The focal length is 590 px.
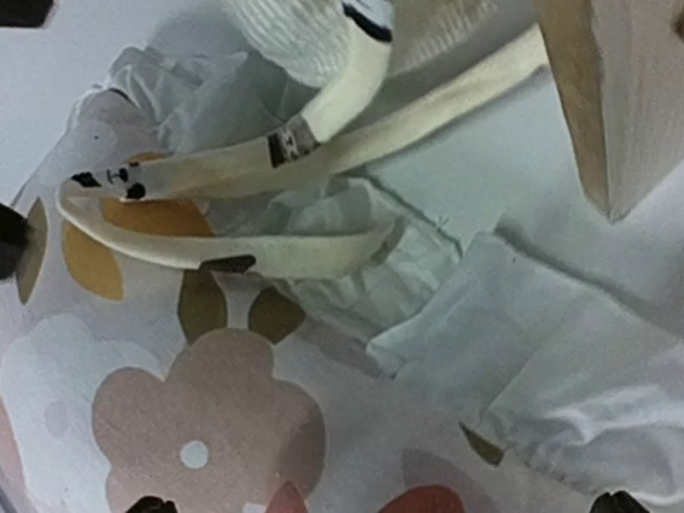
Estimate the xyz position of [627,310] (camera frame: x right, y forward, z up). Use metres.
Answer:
(0.076, 0.146, -0.015)

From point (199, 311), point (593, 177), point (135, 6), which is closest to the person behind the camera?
point (593, 177)

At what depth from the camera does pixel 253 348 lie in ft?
0.488

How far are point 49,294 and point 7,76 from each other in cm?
24.8

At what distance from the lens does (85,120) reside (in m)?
0.212

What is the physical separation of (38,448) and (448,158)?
15.7 cm

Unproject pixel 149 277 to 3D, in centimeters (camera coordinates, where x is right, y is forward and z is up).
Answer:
(-5.5, 16.3, -0.6)

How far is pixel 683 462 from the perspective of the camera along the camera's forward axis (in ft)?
0.411

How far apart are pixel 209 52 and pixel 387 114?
9.9cm

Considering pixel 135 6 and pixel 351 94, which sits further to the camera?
pixel 135 6

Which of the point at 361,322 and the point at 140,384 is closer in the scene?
the point at 140,384

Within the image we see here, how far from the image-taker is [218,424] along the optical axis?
0.137 metres

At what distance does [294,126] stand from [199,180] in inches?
1.30

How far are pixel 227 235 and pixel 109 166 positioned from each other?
0.159 feet

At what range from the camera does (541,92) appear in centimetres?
18.3

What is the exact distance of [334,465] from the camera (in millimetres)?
131

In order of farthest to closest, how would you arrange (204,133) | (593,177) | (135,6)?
(135,6) → (204,133) → (593,177)

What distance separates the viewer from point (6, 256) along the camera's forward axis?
0.324ft

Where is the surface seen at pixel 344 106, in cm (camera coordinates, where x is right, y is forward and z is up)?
(0.0, 14.5, 3.8)

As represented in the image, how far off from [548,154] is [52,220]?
0.530ft

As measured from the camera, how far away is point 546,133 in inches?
7.09

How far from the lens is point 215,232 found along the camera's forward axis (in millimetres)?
189
